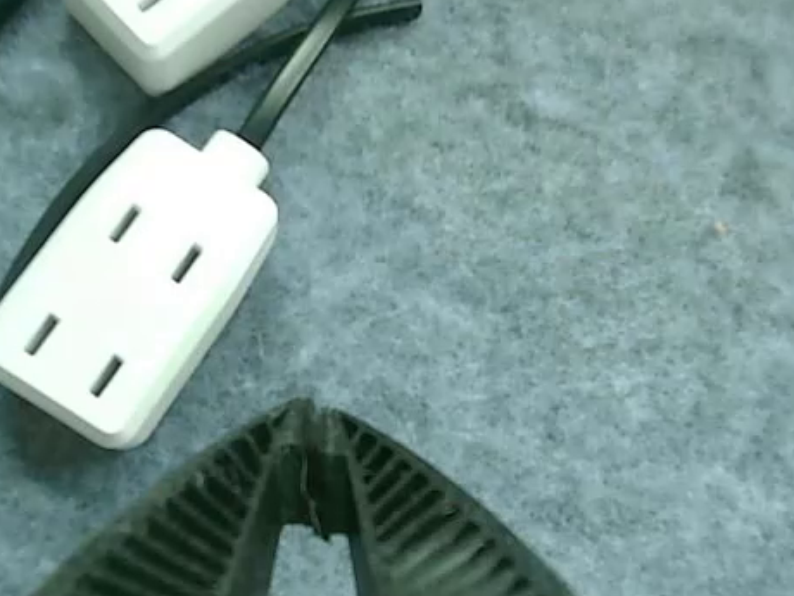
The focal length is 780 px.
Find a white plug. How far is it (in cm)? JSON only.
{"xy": [113, 315], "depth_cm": 12.3}
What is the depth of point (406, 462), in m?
0.105
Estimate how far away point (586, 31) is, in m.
0.174
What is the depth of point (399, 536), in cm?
9.2
